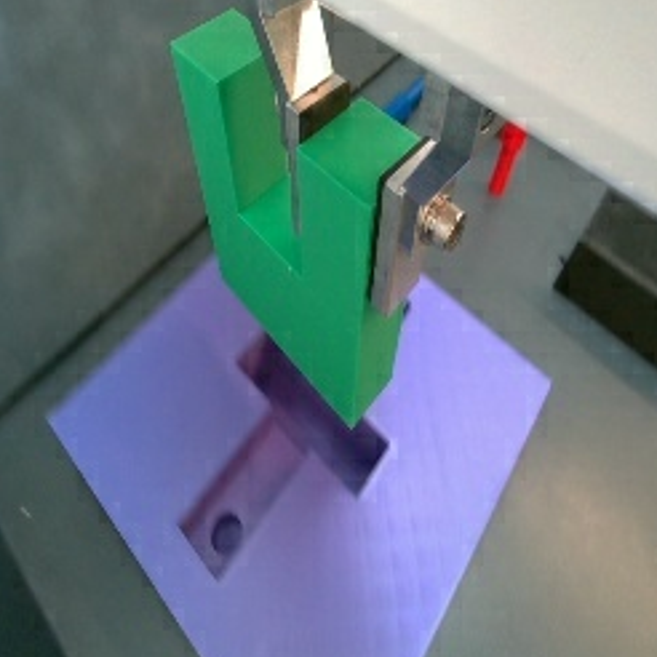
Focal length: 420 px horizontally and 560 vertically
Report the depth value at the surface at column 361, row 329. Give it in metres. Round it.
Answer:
I'd say 0.15 metres.
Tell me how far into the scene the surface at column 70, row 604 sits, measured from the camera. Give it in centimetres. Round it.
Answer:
About 26 centimetres.
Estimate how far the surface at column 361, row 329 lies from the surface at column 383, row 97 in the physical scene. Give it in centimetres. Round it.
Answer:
40 centimetres
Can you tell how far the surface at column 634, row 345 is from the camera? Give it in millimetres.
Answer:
Close to 353 millimetres.
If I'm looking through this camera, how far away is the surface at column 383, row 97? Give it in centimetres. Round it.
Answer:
About 50 centimetres from the camera.
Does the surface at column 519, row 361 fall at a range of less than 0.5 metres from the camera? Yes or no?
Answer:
yes
